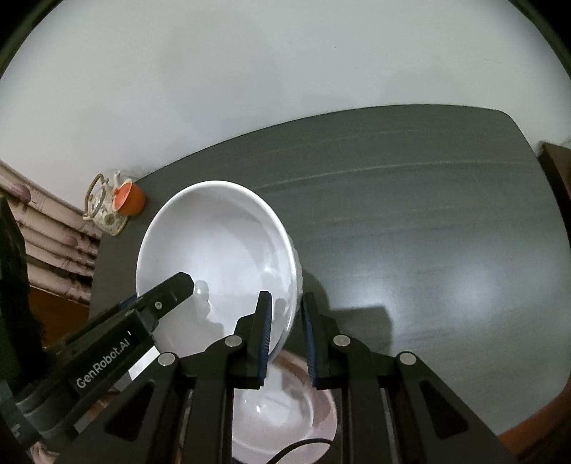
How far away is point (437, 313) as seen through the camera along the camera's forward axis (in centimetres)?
20.1

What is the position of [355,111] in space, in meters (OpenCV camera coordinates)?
(0.128, -0.235, 0.332)

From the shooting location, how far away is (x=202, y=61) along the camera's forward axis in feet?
0.853

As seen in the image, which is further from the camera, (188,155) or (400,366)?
(188,155)

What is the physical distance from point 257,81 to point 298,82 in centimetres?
7.2

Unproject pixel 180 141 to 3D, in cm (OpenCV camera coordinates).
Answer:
(-24.3, -23.5, 43.5)

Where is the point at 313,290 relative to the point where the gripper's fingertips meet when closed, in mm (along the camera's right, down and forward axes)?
(34, 22, 134)

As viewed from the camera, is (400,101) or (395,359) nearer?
(395,359)

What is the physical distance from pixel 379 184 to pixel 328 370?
0.880 feet

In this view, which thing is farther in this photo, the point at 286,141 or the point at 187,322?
the point at 286,141

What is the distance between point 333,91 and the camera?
32.0 cm

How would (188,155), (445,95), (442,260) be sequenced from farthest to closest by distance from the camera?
(188,155), (445,95), (442,260)

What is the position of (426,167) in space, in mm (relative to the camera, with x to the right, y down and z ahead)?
(204, -108, 256)

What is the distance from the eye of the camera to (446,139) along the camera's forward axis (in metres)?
0.254

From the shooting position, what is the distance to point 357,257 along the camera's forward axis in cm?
25.8

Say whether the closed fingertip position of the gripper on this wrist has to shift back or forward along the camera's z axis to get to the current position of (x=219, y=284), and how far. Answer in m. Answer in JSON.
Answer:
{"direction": "forward", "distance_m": 0.039}

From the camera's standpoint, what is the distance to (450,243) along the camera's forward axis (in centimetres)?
21.8

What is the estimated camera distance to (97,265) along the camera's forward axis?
0.499m

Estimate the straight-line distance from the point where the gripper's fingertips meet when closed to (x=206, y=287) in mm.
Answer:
74

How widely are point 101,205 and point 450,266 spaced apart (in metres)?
0.714

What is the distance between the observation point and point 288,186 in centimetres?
32.7

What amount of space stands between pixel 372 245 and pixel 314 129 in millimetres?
226

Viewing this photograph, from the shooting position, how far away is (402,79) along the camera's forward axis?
0.877 feet

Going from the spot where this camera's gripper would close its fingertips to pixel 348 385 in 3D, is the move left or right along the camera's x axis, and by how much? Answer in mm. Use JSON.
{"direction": "right", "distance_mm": 19}

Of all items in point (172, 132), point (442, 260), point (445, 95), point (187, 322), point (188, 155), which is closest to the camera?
point (187, 322)

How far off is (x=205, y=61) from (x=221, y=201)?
0.317 metres

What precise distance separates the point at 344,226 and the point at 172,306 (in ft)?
0.721
